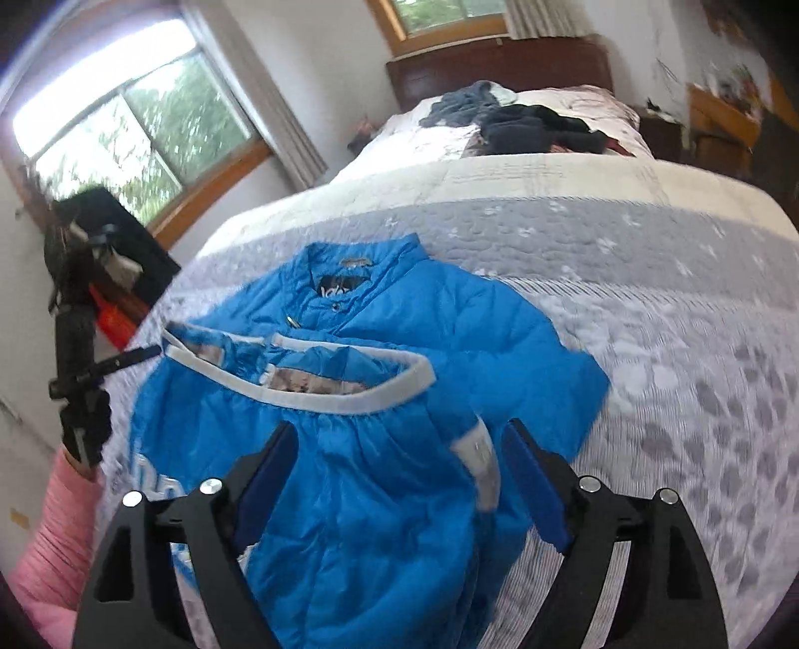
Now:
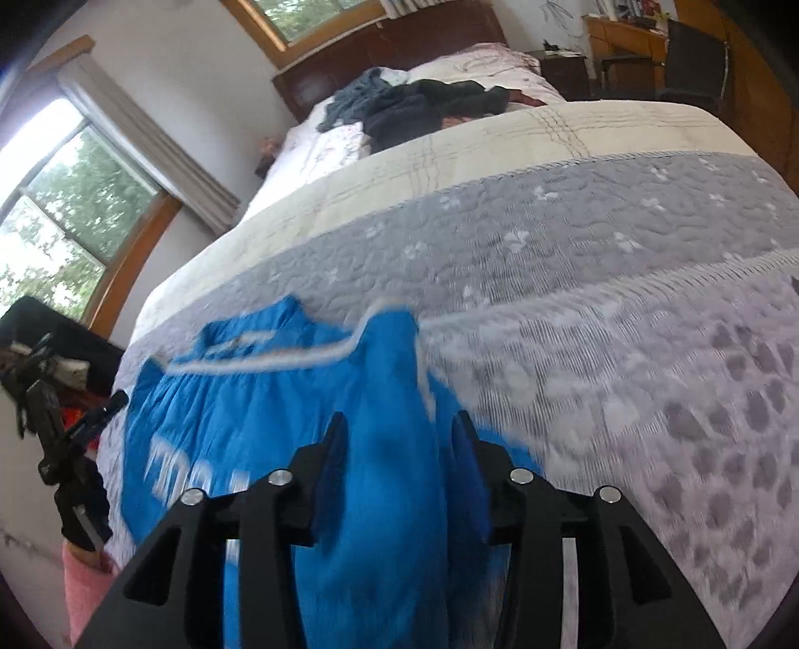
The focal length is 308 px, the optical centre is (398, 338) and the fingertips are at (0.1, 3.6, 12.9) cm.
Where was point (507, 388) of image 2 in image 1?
[587, 337]
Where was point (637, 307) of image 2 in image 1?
[685, 312]
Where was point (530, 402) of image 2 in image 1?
[602, 350]
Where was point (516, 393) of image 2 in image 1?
[593, 342]
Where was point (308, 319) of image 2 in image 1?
[427, 256]
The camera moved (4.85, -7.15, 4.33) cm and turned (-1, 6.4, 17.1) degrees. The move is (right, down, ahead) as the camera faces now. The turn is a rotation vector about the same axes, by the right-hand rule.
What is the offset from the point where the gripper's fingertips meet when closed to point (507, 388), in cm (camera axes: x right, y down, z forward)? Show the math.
Same point in image 1: (587, 337)
Lens distortion: too large to triangulate
Depth by eye ≈ 17.2 cm
Right of the camera ≈ 6.4 cm
Down from the camera ≈ 2.9 cm
Offset = (right, down, depth) − fingertips = (6.4, 2.9, 17.2) − (0.1, 3.6, 12.9) = (6.3, -0.7, 4.3) cm
Would closing now pinch that exact spot? no
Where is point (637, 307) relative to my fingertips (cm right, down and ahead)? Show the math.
Same point in image 1: (685, 312)
Lens distortion: too large to triangulate
Depth by eye ≈ 15.1 cm
Right of the camera ≈ 15.2 cm
Down from the camera ≈ -2.0 cm
Offset = (right, down, depth) − fingertips = (15.2, -2.0, 15.1) − (0.1, 3.6, 12.9) = (15.1, -5.6, 2.2) cm
Would closing now pinch that exact spot? no
